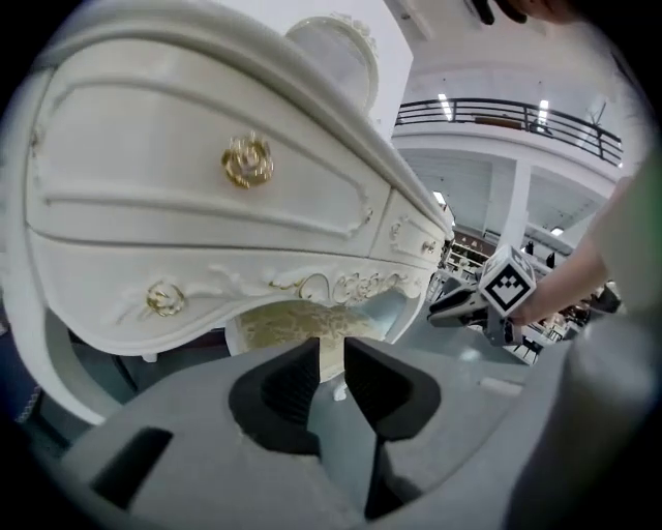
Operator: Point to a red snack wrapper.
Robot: not found
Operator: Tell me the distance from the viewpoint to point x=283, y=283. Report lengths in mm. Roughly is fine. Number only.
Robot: 150
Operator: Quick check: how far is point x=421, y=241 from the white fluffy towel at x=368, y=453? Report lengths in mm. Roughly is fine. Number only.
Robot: no white fluffy towel in view
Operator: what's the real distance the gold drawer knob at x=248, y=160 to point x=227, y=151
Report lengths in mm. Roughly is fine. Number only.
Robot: 15
